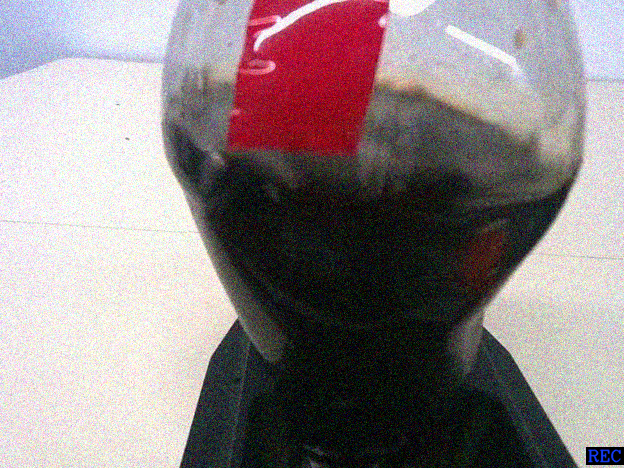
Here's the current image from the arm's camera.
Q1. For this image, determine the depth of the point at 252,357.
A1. Around 6.8 cm.

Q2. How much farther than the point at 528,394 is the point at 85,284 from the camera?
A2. Around 9.9 cm.

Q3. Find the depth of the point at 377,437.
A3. Around 6.3 cm.

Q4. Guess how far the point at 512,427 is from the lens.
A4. Around 5.8 cm.

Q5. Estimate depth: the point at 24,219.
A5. Around 20.0 cm.

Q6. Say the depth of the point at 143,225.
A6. Around 19.9 cm.

